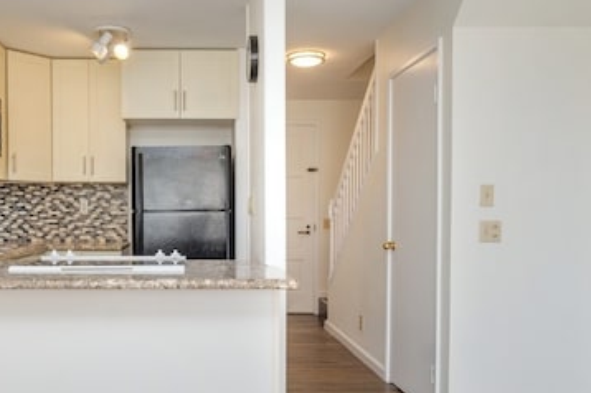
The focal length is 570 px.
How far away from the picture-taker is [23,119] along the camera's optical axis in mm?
3924

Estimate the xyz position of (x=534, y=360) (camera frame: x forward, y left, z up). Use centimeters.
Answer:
(309, -118, -83)

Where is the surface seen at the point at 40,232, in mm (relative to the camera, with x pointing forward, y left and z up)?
(4336, 2039, -281)

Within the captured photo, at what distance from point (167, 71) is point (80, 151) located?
0.88m

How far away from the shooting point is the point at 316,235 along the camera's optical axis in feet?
21.2

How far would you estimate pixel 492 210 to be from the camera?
3.09m

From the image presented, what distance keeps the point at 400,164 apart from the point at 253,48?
1.40m

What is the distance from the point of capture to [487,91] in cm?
309

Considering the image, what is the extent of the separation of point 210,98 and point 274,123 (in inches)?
69.5

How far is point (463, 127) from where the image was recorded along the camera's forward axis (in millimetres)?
3069

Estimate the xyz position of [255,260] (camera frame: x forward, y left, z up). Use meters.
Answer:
(2.80, 0.20, -0.31)

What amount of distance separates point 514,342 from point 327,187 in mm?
3602

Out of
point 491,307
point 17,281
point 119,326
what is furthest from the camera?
point 491,307

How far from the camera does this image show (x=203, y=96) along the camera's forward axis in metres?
4.17

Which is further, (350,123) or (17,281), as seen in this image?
(350,123)

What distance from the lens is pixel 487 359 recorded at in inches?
120

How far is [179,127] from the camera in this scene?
4655mm

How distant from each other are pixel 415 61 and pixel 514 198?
99 centimetres

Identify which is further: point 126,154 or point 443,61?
point 126,154

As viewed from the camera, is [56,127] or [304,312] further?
[304,312]

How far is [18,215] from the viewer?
14.1 ft

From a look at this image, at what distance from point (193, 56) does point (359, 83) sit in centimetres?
204

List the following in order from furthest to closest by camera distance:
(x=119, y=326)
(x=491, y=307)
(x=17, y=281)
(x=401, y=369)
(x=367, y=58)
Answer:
(x=367, y=58)
(x=401, y=369)
(x=491, y=307)
(x=119, y=326)
(x=17, y=281)
